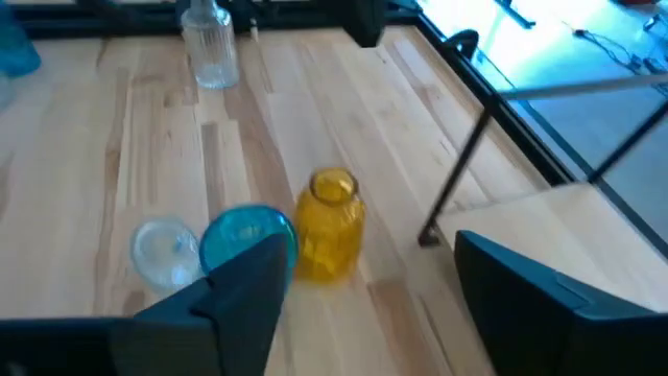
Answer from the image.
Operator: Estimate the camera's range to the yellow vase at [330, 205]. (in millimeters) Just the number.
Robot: 243
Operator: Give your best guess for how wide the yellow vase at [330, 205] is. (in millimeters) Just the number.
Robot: 52
